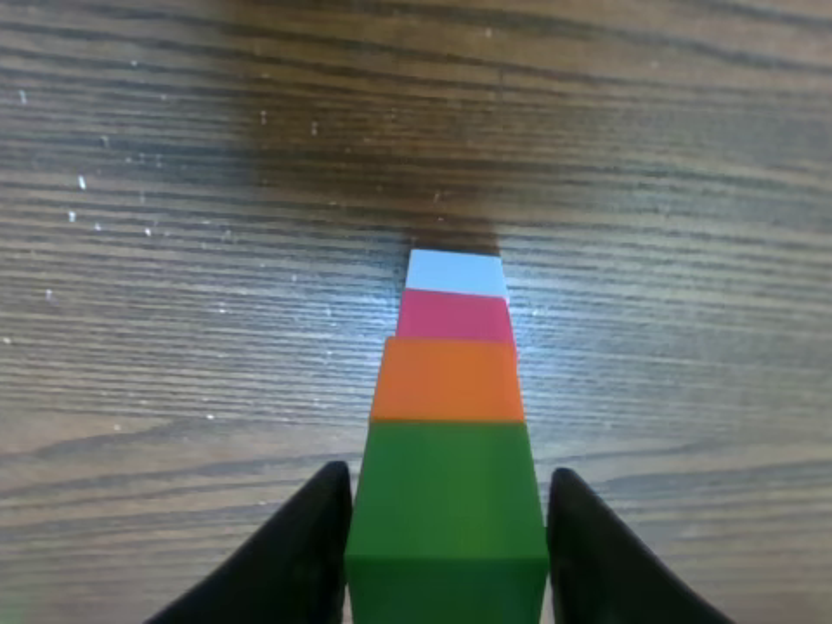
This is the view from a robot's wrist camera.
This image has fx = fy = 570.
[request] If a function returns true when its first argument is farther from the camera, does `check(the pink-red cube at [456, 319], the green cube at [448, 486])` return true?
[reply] yes
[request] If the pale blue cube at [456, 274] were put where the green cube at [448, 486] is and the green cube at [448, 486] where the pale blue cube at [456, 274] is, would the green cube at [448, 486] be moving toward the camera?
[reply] no
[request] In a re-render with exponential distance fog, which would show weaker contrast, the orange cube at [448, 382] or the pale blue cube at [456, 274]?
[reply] the pale blue cube
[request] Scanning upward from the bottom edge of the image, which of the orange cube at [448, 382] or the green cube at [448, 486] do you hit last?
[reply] the orange cube
